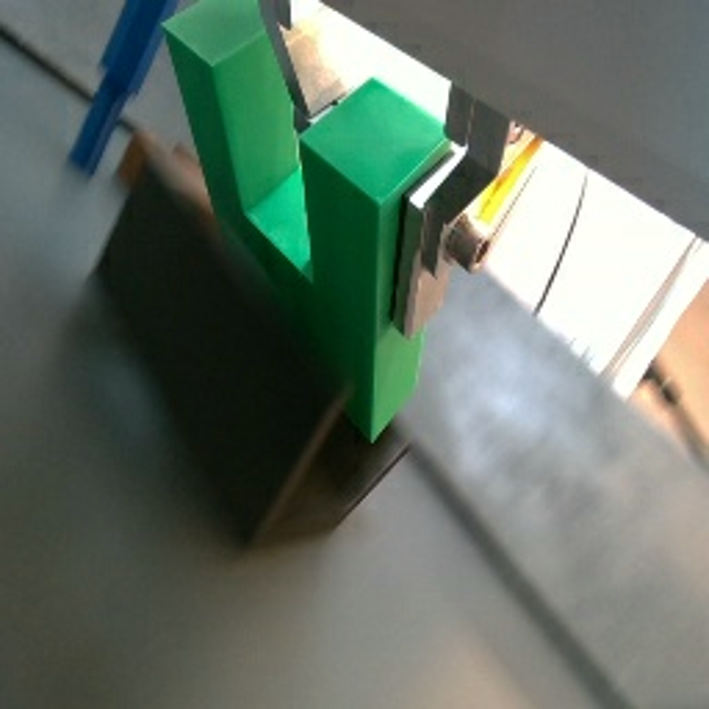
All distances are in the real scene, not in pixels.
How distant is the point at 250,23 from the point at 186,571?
0.13 m

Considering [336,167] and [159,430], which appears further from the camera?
[159,430]

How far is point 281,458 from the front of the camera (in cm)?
12.9

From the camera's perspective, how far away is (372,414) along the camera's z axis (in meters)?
0.17

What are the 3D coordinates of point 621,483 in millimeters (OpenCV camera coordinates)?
(224, 76, 349)

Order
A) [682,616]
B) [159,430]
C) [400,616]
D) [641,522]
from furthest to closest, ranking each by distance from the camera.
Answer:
[641,522]
[682,616]
[400,616]
[159,430]

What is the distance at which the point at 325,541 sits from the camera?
168 millimetres

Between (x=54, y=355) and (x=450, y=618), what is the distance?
0.578ft

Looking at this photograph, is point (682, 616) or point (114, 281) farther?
point (682, 616)

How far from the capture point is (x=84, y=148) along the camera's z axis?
0.26 metres

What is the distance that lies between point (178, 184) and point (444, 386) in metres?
0.27

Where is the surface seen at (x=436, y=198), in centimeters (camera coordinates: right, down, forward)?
(2.3, -3.0, 10.9)

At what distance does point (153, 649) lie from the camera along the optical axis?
0.09 metres

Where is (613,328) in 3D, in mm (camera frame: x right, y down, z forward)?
(294, -24, 473)

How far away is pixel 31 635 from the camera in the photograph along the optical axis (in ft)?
0.25

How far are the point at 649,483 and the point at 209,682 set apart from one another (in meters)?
0.38

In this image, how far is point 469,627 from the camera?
205mm

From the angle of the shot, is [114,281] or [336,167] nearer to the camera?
[336,167]

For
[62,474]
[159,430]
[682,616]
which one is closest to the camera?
[62,474]

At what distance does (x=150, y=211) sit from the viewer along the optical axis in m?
0.17

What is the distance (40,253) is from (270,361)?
10.4 centimetres

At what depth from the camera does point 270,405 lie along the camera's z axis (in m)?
0.13

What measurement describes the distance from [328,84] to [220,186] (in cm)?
6.5
